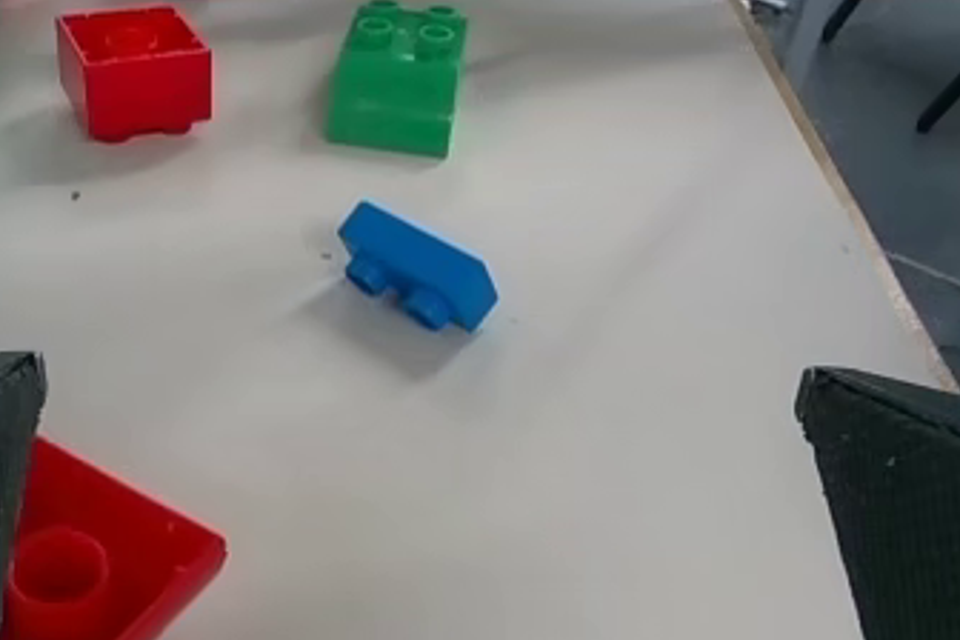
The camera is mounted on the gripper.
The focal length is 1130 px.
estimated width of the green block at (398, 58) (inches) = 1.2
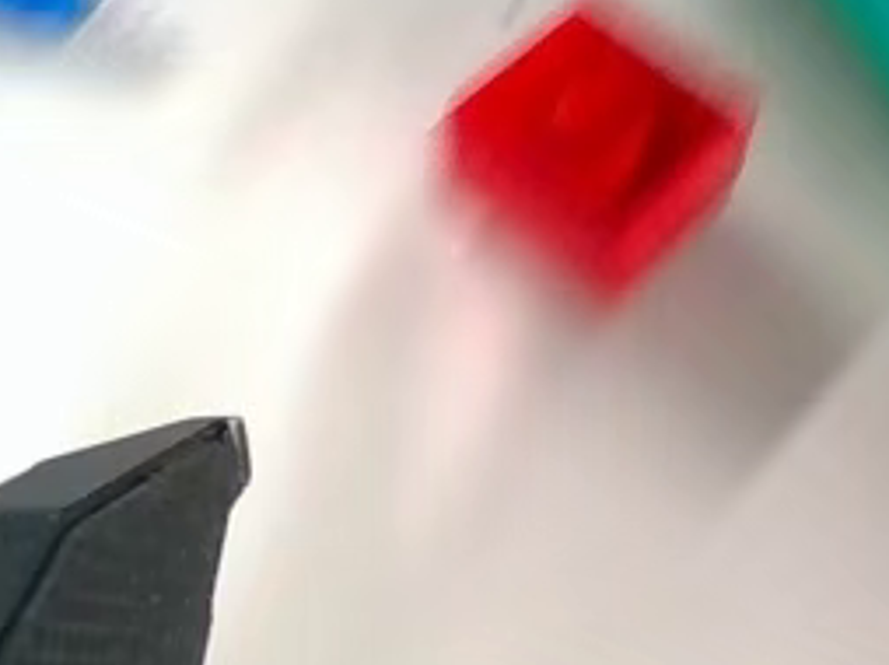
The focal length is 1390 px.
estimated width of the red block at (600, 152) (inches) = 1.4
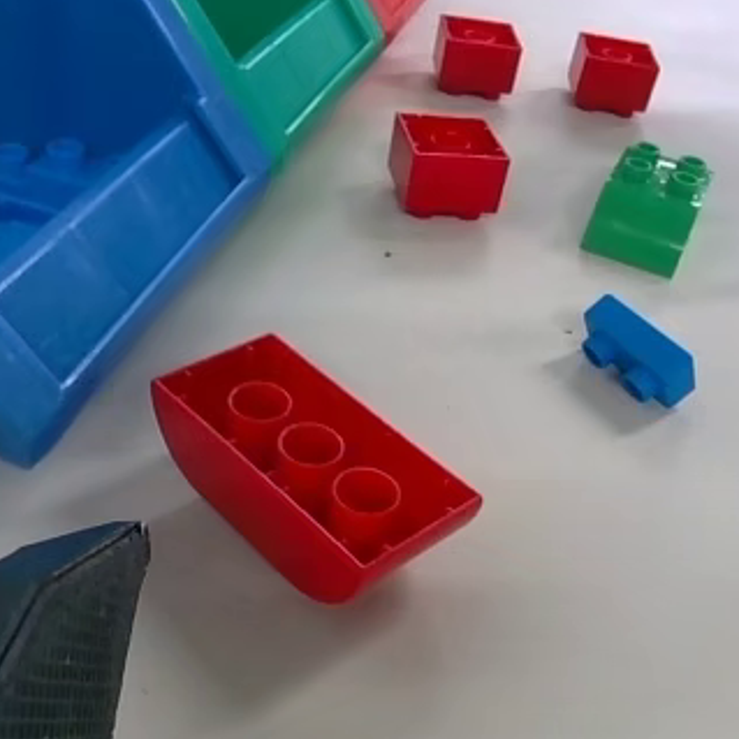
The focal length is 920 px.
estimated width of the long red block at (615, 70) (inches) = 1.4
